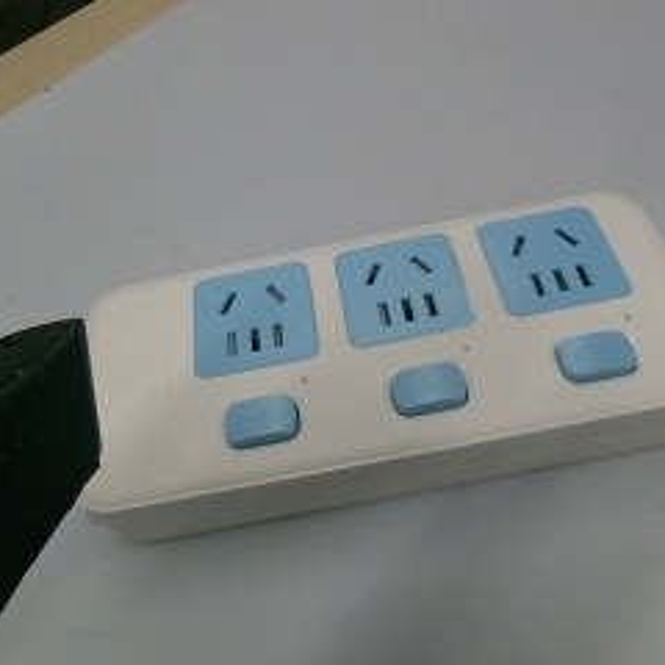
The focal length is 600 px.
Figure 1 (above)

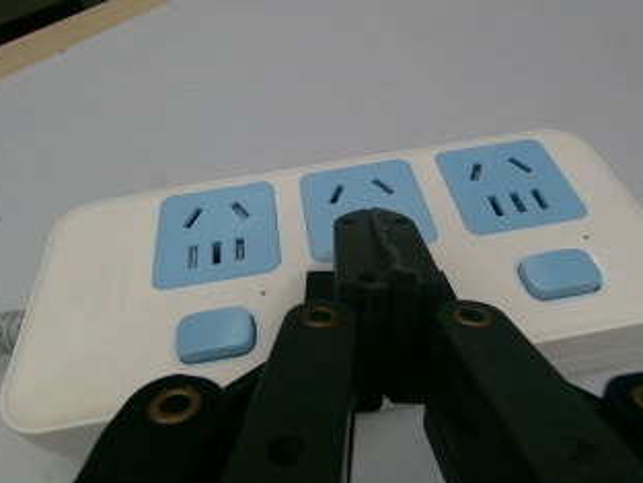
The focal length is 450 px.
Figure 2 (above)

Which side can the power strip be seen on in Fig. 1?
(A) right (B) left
(A)
